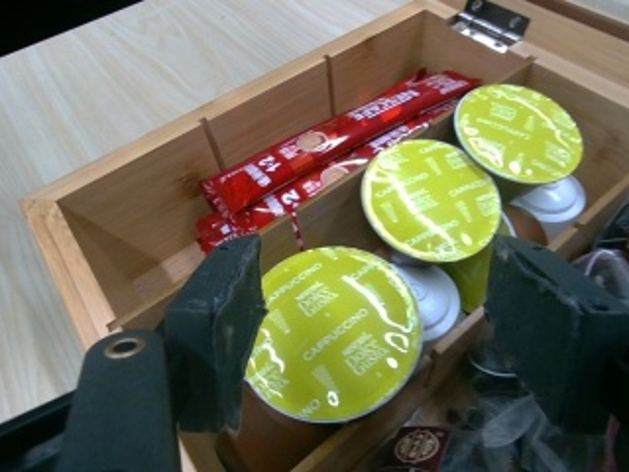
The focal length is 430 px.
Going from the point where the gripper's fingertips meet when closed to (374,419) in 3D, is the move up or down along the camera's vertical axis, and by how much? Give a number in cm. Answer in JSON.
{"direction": "down", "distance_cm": 4.5}

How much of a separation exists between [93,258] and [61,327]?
79mm

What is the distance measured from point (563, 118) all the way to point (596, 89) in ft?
0.074

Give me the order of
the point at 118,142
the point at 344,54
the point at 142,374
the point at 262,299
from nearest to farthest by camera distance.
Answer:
the point at 142,374
the point at 262,299
the point at 344,54
the point at 118,142

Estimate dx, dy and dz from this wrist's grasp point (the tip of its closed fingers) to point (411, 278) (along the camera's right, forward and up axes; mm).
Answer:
(22, 47, -9)

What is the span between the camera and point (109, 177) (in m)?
0.181

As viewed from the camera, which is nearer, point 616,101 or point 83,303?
point 83,303

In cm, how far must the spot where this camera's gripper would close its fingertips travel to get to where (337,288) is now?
1.9

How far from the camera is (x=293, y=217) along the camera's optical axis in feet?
0.525

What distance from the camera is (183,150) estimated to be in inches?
7.66

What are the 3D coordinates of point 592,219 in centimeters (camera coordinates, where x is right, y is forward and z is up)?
(9.7, 14.2, 0.6)

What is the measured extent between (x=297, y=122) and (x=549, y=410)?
18.4 cm

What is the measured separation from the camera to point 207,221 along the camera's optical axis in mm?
212

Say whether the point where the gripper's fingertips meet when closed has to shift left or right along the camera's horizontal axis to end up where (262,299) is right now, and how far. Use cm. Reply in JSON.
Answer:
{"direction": "left", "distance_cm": 2.6}

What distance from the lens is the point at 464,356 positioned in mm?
151

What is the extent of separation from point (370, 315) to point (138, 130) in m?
0.258

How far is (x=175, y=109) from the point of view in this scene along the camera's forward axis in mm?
322

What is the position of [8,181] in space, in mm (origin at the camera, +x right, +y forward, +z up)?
(-205, 296, 36)

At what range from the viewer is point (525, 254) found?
8.1 cm

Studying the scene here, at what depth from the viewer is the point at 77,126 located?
1.060 feet

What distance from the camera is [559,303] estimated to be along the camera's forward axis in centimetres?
6.7

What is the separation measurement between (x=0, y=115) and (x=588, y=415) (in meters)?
0.416

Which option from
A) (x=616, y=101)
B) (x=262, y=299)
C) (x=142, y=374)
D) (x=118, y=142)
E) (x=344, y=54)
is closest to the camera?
(x=142, y=374)

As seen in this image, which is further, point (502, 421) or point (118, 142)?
point (118, 142)

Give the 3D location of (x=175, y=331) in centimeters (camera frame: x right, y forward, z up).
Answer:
(-2.2, 7.0, -1.5)

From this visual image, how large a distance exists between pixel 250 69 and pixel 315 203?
22.4cm
